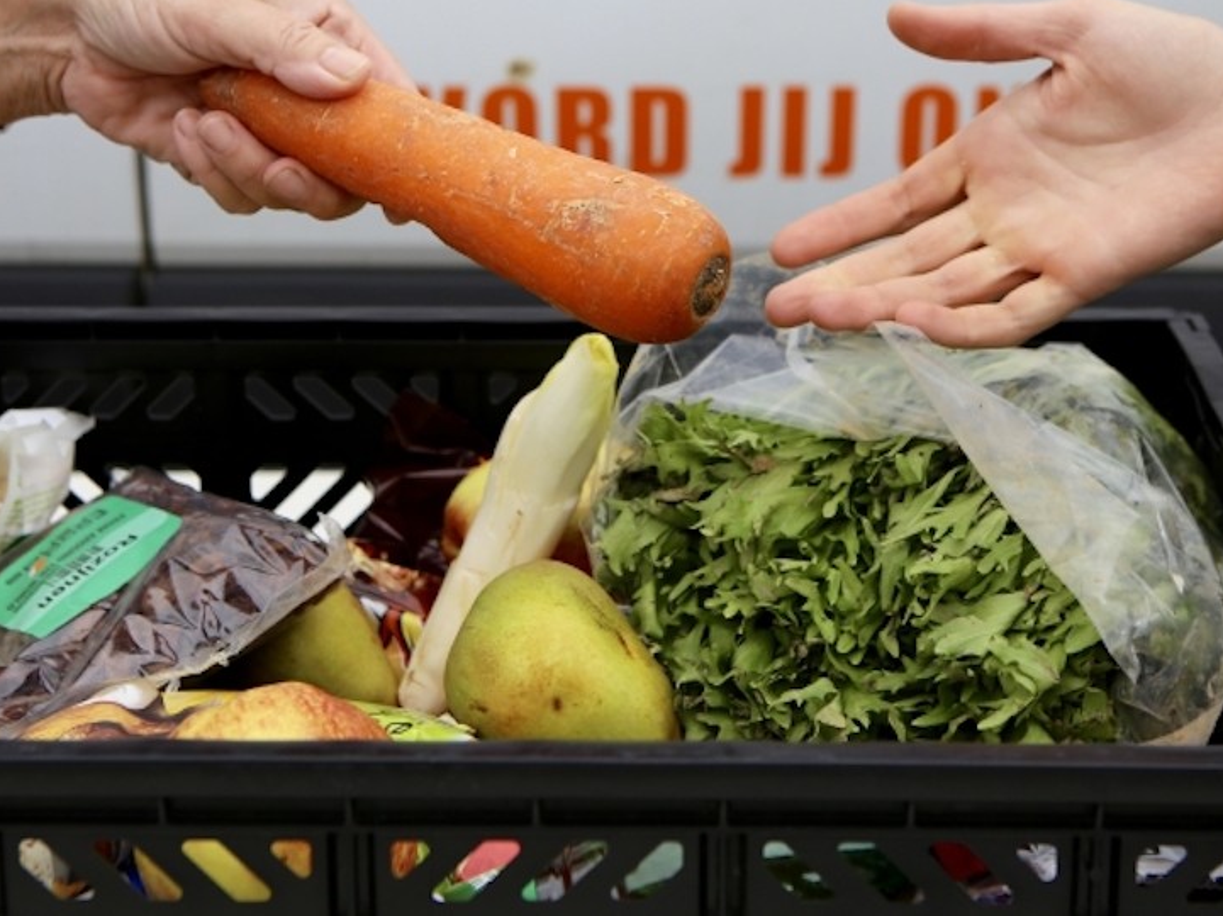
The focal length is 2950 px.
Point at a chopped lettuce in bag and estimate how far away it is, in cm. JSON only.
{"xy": [915, 541], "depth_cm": 96.2}
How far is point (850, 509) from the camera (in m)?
0.978
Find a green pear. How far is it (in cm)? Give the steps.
Pixel: (555, 662)
Endpoints: (460, 628), (672, 709)
Size in the image = √((672 - 460)² + (709 - 628)²) = 227 px
Actual size ≈ 7.4 cm
Depth = focal length · actual size / size in the image = 2950 · 7.4 / 227 = 96.2 cm
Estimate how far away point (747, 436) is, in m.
1.006
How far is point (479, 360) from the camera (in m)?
1.141
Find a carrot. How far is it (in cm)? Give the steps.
Pixel: (508, 201)
Endpoints: (204, 77), (723, 294)
Size in the image = √((723 - 204)² + (294 - 77)²) = 563 px
Actual size ≈ 19.3 cm
Depth = focal length · actual size / size in the image = 2950 · 19.3 / 563 = 101.1 cm
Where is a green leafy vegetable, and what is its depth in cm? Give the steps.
Pixel: (843, 587)
Endpoints: (604, 499), (1111, 686)
Size in the image = √((1111 - 604)² + (686 - 499)²) = 540 px
Actual size ≈ 17.6 cm
Depth = focal length · actual size / size in the image = 2950 · 17.6 / 540 = 96.1 cm
